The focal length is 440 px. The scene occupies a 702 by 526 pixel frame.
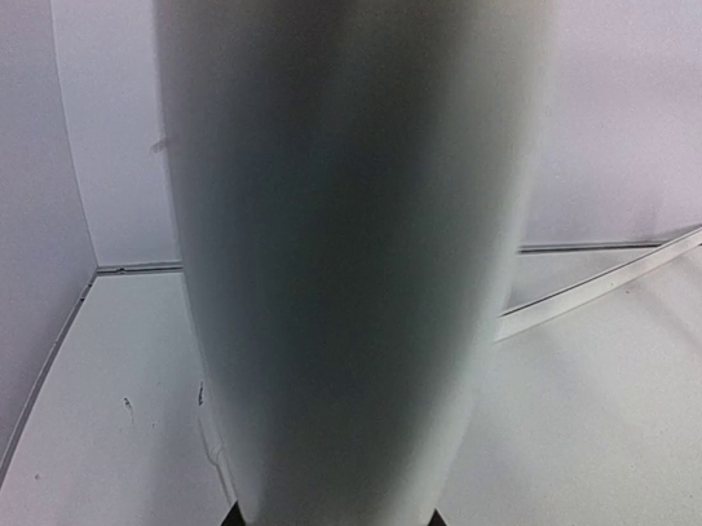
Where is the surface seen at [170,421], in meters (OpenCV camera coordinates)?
(-0.138, 0.122, 0.303)

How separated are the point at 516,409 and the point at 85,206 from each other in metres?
0.51

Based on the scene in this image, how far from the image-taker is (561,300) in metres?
0.43

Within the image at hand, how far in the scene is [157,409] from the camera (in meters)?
0.31

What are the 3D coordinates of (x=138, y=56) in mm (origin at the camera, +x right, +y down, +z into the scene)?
(-221, -218, 391)

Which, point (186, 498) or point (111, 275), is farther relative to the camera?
point (111, 275)

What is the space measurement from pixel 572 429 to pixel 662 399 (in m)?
0.11

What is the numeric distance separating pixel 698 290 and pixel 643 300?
0.417 ft

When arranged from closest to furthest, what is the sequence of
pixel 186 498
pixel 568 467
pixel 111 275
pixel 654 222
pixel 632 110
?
pixel 186 498
pixel 568 467
pixel 111 275
pixel 632 110
pixel 654 222

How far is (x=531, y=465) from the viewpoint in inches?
10.95

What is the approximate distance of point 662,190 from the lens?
1.931ft

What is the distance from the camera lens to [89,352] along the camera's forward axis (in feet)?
1.17

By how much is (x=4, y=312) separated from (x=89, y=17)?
308mm

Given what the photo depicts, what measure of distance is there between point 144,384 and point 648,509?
0.41m

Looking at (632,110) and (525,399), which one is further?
(632,110)

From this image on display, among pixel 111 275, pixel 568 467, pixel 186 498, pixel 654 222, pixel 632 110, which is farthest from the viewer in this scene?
pixel 654 222

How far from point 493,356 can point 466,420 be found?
84 millimetres

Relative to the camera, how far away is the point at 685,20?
1.435 feet

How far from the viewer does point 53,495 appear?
0.754 feet

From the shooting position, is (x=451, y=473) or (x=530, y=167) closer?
(x=451, y=473)

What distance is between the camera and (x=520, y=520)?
0.792 ft

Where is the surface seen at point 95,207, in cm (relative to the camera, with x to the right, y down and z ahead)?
(-30.8, -6.8, 46.7)

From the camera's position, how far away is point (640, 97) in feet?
1.62
